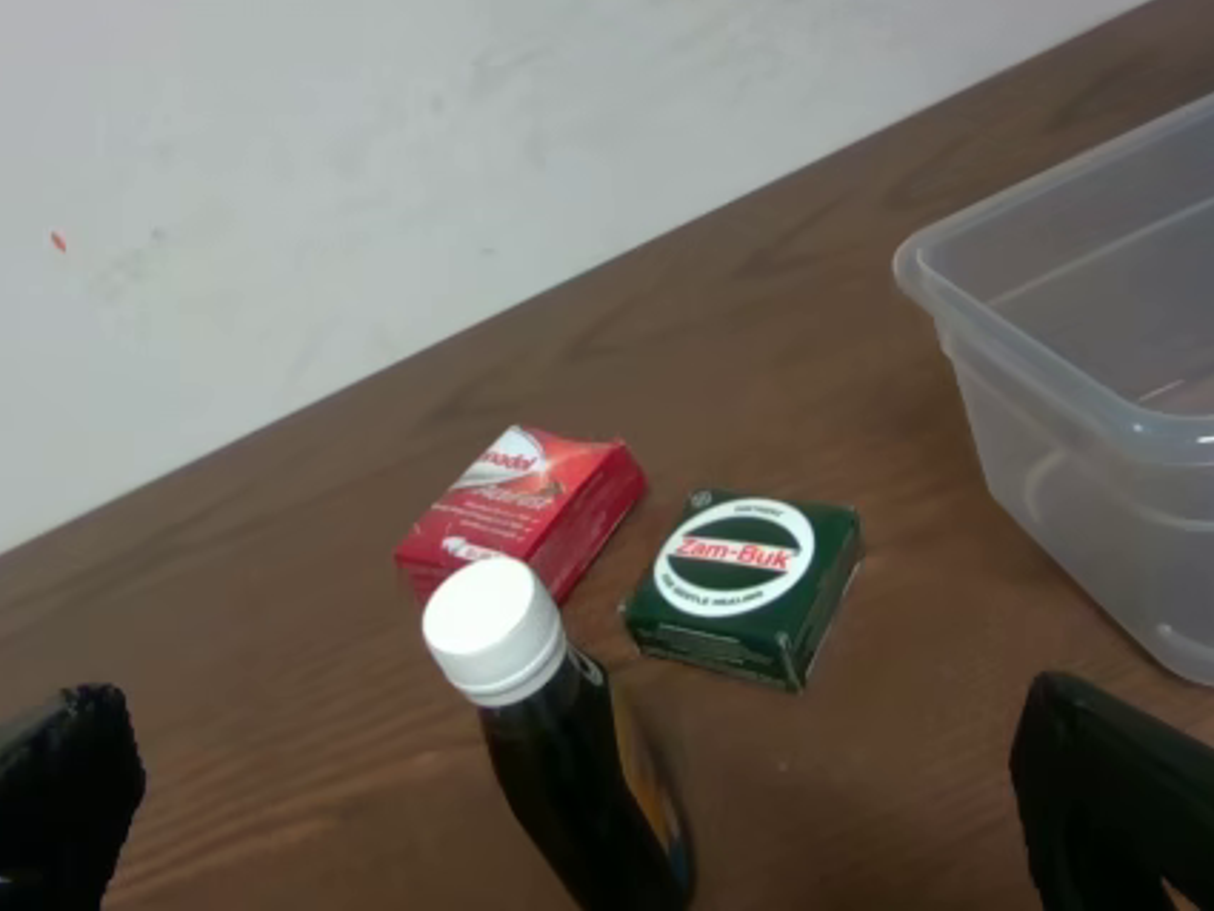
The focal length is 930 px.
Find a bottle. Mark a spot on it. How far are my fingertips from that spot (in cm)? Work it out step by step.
Where the fingertips would meet: pixel (542, 727), depth ~ 9.5 cm
Bottle: pixel (592, 806), depth ~ 22.4 cm
Ahead = object depth - fingertip depth = 22.4 - 9.5 = 12.9 cm
Right of the fingertips ~ 1.1 cm
Down from the fingertips ~ 6.5 cm
Distance = sqrt(ahead**2 + right**2 + down**2) = sqrt(12.9**2 + 1.1**2 + 6.5**2) = 14.5 cm
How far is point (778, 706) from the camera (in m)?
0.30
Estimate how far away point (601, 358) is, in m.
0.53
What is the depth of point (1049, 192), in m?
0.28
